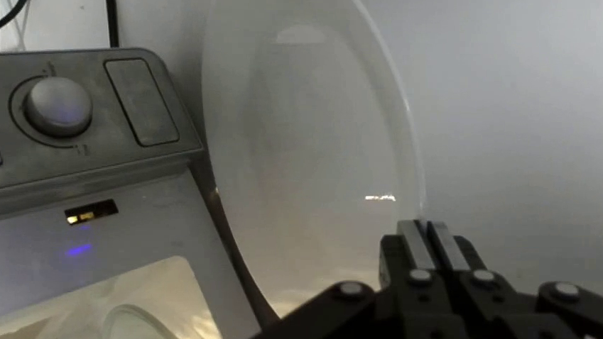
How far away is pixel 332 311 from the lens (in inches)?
4.28

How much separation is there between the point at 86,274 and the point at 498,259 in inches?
8.58

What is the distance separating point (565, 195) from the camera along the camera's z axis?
168 millimetres

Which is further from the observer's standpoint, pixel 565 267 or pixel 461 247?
pixel 565 267

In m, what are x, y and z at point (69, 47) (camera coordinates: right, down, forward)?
(-0.224, -0.118, 0.494)

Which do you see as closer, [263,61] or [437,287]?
[437,287]

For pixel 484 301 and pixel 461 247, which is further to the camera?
pixel 461 247

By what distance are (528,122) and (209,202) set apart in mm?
237

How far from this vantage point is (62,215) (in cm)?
28.2

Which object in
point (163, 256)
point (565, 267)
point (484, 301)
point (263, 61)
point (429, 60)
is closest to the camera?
point (484, 301)

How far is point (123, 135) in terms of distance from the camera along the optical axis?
29.2 centimetres

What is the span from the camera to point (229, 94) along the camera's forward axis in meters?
0.304

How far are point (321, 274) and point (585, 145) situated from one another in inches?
6.29

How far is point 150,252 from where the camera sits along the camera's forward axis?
299 millimetres

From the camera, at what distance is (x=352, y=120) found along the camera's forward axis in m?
0.236

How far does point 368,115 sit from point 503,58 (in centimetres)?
6.9

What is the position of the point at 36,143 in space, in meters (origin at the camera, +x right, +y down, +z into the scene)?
(-0.138, -0.013, 0.263)

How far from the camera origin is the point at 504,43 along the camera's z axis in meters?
0.174

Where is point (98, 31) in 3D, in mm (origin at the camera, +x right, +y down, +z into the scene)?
(-174, -118, 435)

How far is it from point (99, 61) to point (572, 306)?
0.286 meters

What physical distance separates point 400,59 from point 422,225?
81 millimetres

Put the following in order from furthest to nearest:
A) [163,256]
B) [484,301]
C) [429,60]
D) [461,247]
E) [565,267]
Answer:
1. [163,256]
2. [429,60]
3. [565,267]
4. [461,247]
5. [484,301]

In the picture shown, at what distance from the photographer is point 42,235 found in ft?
0.894
